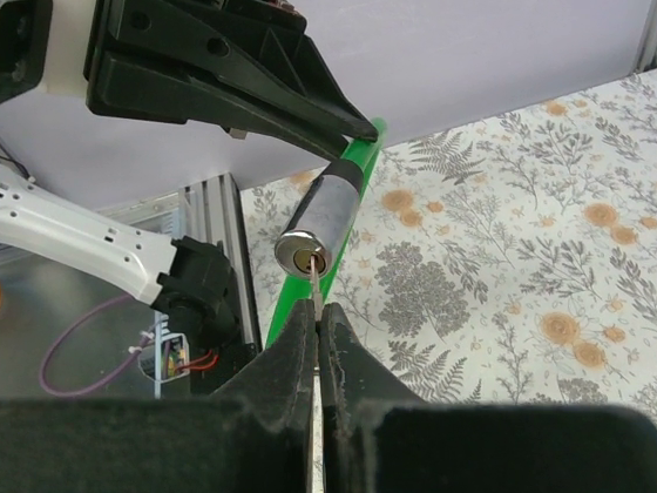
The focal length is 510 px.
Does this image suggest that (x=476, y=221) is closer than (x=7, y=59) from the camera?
No

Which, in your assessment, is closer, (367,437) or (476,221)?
(367,437)

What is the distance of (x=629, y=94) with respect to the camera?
0.79m

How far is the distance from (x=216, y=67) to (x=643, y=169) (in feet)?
2.18

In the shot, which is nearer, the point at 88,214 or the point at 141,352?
the point at 88,214

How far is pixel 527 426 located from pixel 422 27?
78.5 cm

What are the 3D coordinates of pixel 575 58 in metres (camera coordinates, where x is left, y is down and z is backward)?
(-0.404, -0.308, -0.831)

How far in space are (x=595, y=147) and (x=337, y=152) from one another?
2.067 feet

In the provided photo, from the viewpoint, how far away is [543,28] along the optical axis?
0.78 m

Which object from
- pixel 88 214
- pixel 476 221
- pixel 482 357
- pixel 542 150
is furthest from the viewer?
pixel 542 150

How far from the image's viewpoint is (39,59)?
21.8 centimetres

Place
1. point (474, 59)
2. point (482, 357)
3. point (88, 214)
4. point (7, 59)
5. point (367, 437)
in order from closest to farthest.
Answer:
point (367, 437), point (7, 59), point (88, 214), point (482, 357), point (474, 59)

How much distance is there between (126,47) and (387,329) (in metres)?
0.46

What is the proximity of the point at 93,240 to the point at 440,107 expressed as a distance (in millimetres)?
591

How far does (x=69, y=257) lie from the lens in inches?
19.60

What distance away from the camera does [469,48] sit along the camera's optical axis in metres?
0.78

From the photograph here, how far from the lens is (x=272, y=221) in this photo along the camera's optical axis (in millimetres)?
759

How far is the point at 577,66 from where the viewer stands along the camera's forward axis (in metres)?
0.84

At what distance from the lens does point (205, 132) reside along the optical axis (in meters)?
0.79

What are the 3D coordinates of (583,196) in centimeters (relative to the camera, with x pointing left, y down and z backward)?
(-34.0, -6.6, -67.7)

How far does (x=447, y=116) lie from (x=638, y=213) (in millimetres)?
342

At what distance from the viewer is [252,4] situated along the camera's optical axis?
246mm

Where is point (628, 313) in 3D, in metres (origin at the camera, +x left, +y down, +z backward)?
(-0.332, 0.075, -0.562)
